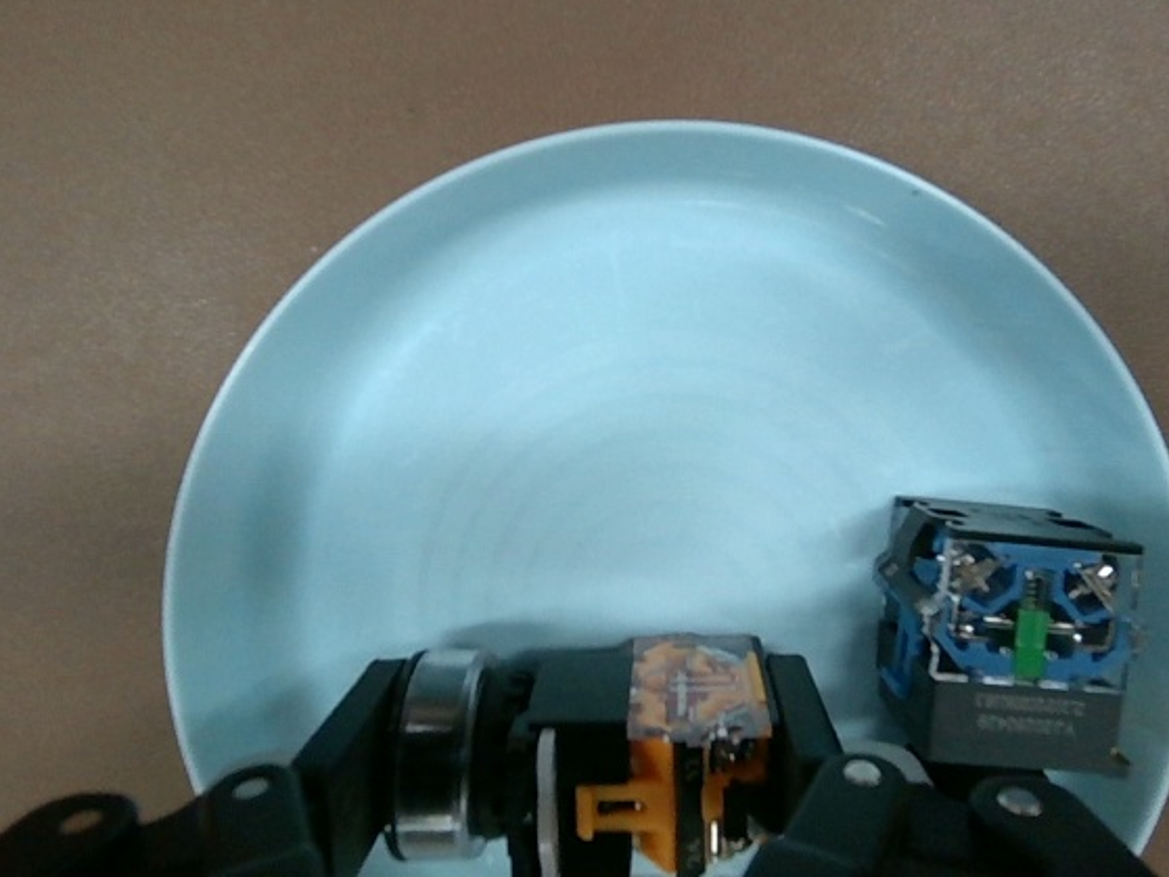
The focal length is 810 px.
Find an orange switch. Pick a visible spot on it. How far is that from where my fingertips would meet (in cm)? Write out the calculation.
Where the fingertips would meet: pixel (589, 690), depth ≈ 16.4 cm
Orange switch: pixel (682, 737), depth ≈ 12.5 cm
Forward = object depth − fingertip depth = 12.5 − 16.4 = -3.9 cm
Right of the fingertips ≈ 1.7 cm
Down from the fingertips ≈ -0.8 cm
Total distance = √(forward² + right² + down²) = √((-3.9)² + 1.7² + (-0.8)²) = 4.3 cm
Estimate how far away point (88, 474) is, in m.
0.166
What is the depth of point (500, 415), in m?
0.158
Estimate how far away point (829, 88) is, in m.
0.154
